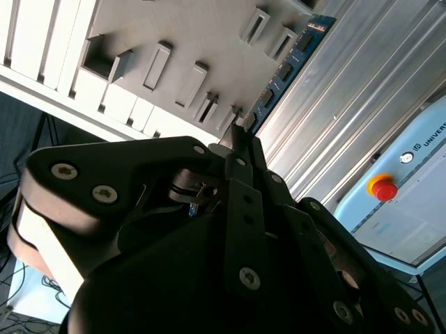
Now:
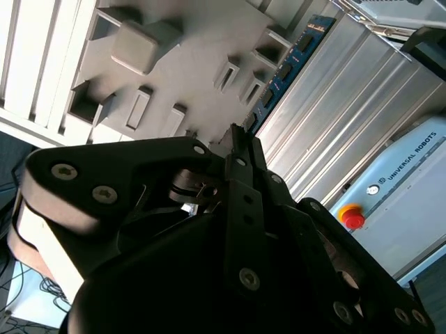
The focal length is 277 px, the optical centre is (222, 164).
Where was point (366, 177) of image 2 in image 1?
[400, 144]
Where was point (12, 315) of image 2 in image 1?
[13, 310]
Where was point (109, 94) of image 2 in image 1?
[126, 49]
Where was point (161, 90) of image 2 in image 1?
[182, 45]
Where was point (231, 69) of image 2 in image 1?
[260, 18]
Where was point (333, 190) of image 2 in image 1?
[360, 161]
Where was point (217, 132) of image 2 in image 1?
[239, 95]
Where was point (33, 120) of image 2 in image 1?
[41, 82]
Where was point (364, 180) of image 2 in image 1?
[397, 147]
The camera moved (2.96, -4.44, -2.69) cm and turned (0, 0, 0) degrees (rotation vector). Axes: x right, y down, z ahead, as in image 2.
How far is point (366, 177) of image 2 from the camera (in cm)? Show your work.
Same point in image 1: (400, 144)
Lens distortion: small
Without the rotation = (400, 144) rotated by (0, 0, 0) degrees = (400, 144)
Disparity in x = 400 - 366 = 34 px
Pixels from centre = 400 - 222 = 178 px
Depth = (focal length * move right - pixels from centre * move ahead) / disparity = (277 * 2.96 - 178 * (-2.69)) / 34 = (819.92 - (-478.82)) / 34 = 1298.74 / 34 = 38.2 cm
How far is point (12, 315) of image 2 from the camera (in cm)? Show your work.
Same point in image 1: (13, 310)
Lens distortion: small
Without the rotation = (13, 310) rotated by (0, 0, 0) degrees = (13, 310)
Disparity in y = 310 - 315 = -5 px, too small to triangulate
Depth by eye ~ 184.6 cm
